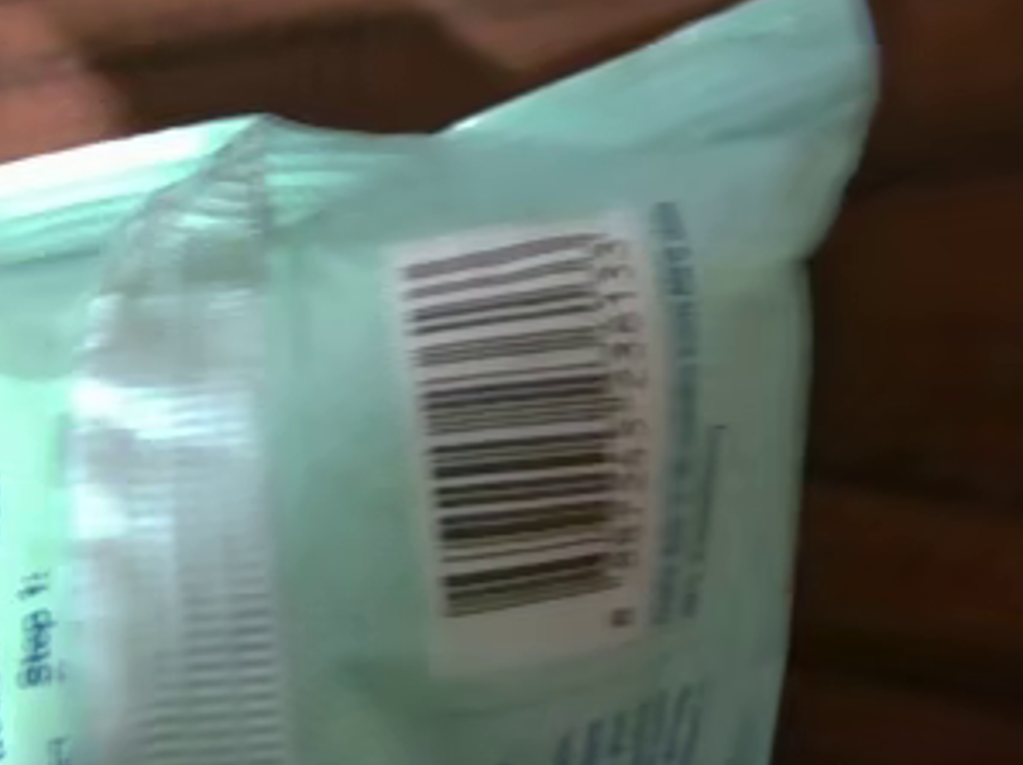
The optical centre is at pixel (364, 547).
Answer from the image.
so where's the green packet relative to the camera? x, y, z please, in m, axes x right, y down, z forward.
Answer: (-0.006, -0.008, 0.068)
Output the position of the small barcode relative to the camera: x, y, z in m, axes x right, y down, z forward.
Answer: (0.010, -0.016, 0.069)
